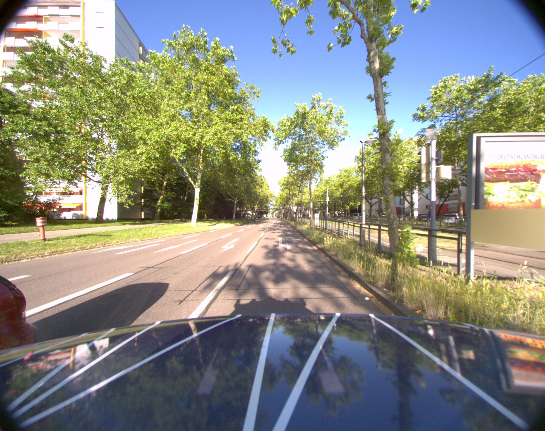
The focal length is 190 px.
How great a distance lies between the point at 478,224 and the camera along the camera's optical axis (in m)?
3.18

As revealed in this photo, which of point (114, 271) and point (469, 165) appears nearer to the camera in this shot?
point (469, 165)

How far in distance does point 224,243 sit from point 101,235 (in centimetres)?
863

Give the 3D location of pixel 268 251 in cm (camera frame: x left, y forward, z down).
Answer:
(23, 899, 160)

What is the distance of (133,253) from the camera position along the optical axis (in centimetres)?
954

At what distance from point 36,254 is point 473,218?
14546 millimetres

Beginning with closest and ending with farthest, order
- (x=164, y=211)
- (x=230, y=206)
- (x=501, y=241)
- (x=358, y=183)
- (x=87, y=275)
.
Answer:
1. (x=501, y=241)
2. (x=87, y=275)
3. (x=164, y=211)
4. (x=358, y=183)
5. (x=230, y=206)

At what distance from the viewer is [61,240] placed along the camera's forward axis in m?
10.8

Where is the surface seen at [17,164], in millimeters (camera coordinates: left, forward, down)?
(19556, 14632, -4024)

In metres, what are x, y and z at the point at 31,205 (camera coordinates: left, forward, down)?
(21.97, 17.38, -1.11)

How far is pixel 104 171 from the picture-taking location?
1574 cm

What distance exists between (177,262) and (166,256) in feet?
6.18

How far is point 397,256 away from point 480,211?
4.97ft

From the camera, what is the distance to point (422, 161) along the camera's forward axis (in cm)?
578

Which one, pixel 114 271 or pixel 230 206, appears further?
pixel 230 206

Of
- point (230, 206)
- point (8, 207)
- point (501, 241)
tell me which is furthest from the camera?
point (230, 206)

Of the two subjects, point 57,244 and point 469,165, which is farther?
point 57,244

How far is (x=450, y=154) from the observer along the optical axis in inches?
784

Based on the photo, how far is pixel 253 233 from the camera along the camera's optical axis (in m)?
18.8

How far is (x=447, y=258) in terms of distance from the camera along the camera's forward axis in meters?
6.59

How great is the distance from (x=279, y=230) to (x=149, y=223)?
1724 cm

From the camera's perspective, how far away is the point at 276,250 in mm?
9265

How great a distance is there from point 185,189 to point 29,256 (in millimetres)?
34345
